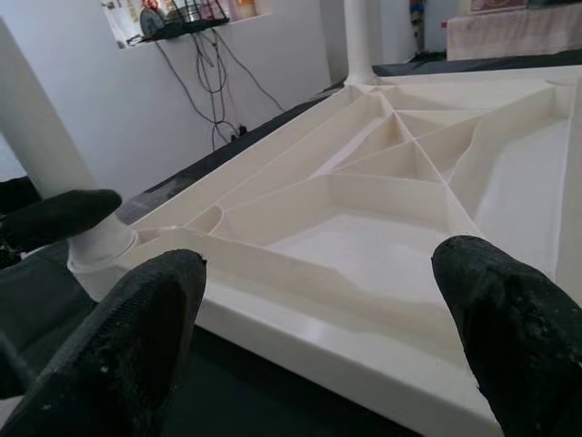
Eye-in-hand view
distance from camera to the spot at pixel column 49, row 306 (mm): 297
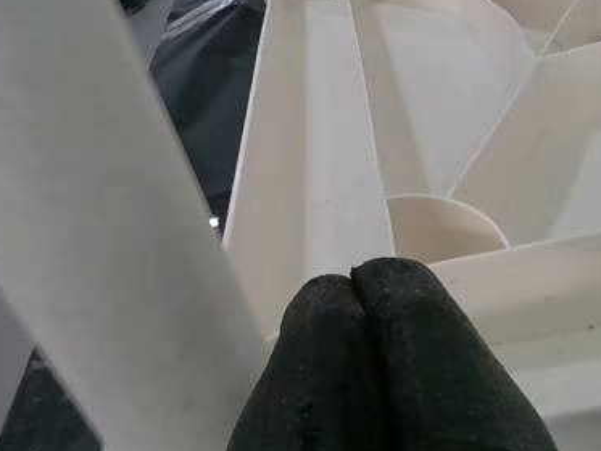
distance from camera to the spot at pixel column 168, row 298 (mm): 89
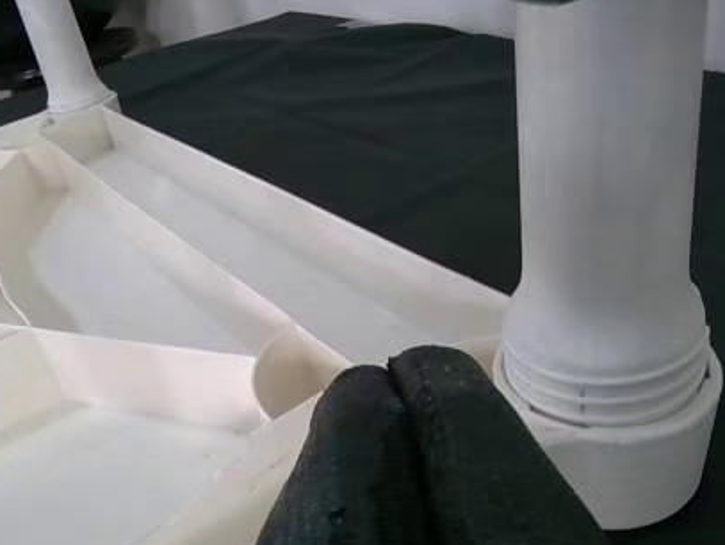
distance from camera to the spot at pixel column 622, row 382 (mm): 182
